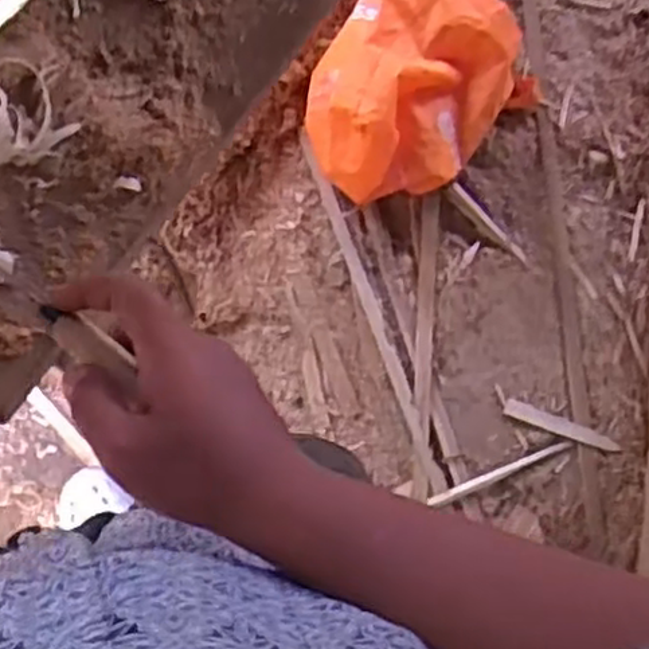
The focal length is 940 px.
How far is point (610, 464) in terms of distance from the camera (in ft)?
4.546

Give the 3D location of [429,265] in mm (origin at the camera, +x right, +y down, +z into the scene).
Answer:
(157, -88, 1430)

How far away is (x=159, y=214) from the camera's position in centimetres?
58.8

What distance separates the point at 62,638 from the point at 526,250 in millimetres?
1287

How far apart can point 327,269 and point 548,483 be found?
444mm

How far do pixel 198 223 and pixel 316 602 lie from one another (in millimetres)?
995

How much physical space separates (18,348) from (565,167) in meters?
1.136

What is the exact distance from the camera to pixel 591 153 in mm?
1524

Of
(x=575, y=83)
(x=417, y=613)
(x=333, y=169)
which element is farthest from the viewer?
(x=575, y=83)

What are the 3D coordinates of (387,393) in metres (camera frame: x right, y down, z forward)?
(0.091, 0.099, 1.356)

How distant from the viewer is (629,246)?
149.2 centimetres

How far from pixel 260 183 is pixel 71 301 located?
3.130 feet

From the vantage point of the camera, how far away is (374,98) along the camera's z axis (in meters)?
1.281

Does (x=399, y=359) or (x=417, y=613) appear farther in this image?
(x=399, y=359)

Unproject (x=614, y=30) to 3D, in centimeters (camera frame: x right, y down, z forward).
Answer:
(46.6, -47.2, 156.8)

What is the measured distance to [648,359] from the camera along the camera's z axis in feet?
4.722

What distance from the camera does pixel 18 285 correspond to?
55.7cm

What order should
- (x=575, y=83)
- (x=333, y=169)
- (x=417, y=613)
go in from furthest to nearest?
(x=575, y=83)
(x=333, y=169)
(x=417, y=613)

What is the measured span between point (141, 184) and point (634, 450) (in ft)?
3.357

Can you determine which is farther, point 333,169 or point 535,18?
point 535,18

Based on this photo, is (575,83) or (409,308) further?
(575,83)

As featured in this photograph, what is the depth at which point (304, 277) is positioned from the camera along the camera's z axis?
1.369 meters

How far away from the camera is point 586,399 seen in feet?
4.624
